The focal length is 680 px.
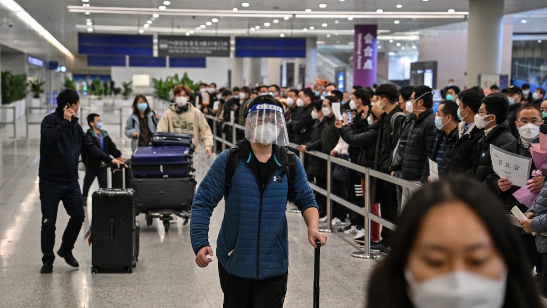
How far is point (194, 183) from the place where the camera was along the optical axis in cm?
817

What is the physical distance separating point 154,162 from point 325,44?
31.6 meters

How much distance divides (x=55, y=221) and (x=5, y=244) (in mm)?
1574

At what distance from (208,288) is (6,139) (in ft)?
54.2

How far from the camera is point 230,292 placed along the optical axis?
357cm

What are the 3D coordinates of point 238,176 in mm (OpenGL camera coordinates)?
(-182, -118, -3547)

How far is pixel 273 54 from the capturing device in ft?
92.5

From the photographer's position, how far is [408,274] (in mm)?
1042

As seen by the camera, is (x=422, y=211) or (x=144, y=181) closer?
(x=422, y=211)

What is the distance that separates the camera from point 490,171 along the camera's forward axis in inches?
200

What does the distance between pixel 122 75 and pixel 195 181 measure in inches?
2146

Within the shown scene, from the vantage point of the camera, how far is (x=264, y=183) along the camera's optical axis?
3.57 metres

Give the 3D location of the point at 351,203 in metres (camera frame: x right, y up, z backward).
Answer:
(0.87, -0.55, -7.59)

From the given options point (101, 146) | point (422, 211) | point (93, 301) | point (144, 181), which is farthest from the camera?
point (101, 146)

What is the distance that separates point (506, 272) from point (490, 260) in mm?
50

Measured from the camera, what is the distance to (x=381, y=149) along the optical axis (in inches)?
297

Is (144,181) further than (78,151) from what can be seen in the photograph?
Yes

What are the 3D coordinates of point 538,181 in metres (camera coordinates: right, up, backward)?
(1.72, -0.18, -4.41)

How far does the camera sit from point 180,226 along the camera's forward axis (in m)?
8.76

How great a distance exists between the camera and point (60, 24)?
28203 millimetres

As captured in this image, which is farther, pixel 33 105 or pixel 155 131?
pixel 33 105

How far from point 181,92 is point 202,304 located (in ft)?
14.3

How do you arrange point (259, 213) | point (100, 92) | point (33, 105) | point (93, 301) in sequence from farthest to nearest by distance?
1. point (100, 92)
2. point (33, 105)
3. point (93, 301)
4. point (259, 213)
